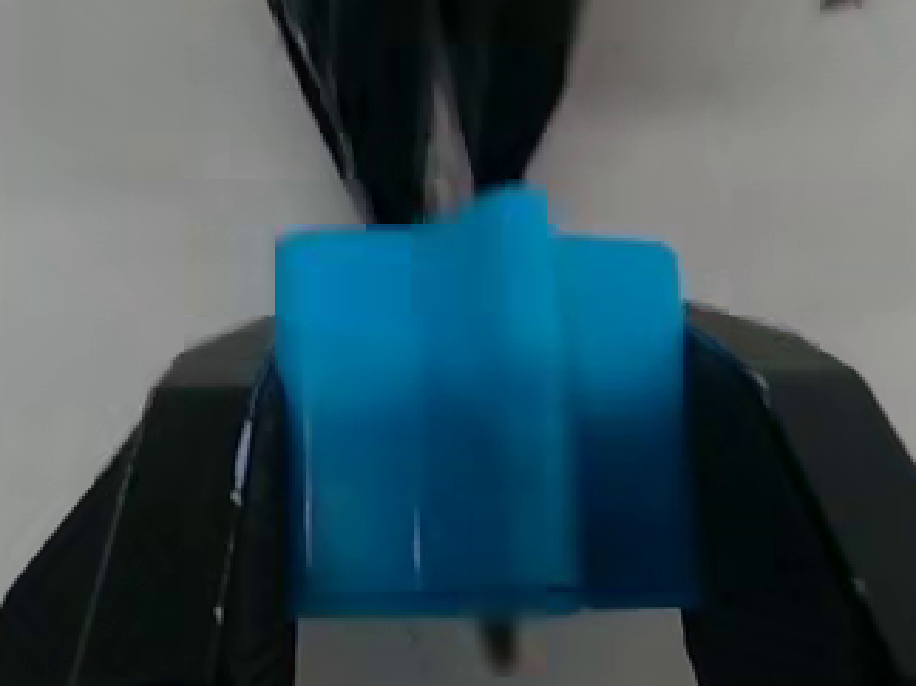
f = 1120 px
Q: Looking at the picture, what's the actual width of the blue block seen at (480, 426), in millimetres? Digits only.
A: 29
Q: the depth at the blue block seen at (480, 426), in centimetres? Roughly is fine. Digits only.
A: 8
